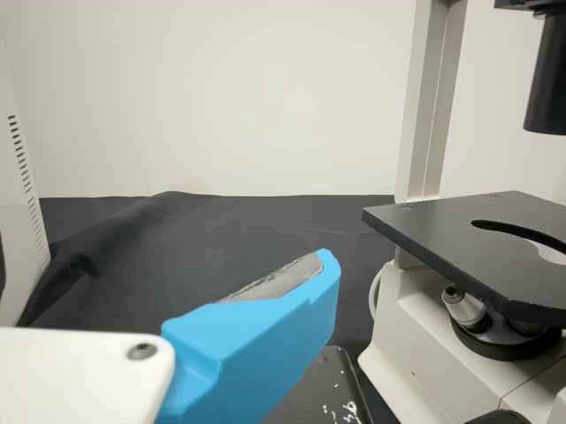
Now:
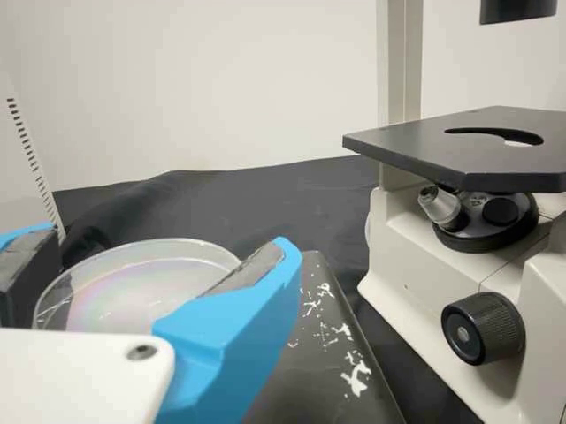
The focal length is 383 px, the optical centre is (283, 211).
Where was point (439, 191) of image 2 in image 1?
[467, 295]
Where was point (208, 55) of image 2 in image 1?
[218, 81]
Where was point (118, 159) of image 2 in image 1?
[112, 173]
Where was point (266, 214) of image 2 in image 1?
[262, 254]
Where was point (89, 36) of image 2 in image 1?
[99, 48]
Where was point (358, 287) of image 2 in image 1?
[359, 360]
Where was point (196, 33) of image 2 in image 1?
[209, 58]
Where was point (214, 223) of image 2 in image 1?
[207, 258]
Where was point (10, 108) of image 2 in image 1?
[10, 126]
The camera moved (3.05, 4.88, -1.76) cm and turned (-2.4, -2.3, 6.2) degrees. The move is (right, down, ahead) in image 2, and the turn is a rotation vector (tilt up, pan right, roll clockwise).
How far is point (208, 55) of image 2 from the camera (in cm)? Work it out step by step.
In image 1: (218, 81)
Lens distortion: small
Without the rotation = (218, 81) rotated by (2.4, 2.3, -6.2) degrees = (218, 71)
Parallax in y = 71 − 55 = 16 px
Pixels from centre = 71 − 211 = -140 px
Depth = (focal length × move down − pixels from centre × move ahead) ÷ parallax = (383 × 4.88 − (-140) × (-1.76)) ÷ 16 = (1869.04 − 246.4) ÷ 16 = 1622.64 ÷ 16 = 101.4 cm
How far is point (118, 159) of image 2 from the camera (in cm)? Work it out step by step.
In image 1: (112, 173)
Lens distortion: small
Without the rotation = (112, 173) rotated by (2.4, 2.3, -6.2) degrees = (126, 175)
Parallax in y = 175 − 159 = 16 px
Pixels from centre = 175 − 211 = -36 px
Depth = (focal length × move down − pixels from centre × move ahead) ÷ parallax = (383 × 4.88 − (-36) × (-1.76)) ÷ 16 = (1869.04 − 63.36) ÷ 16 = 1805.68 ÷ 16 = 112.9 cm
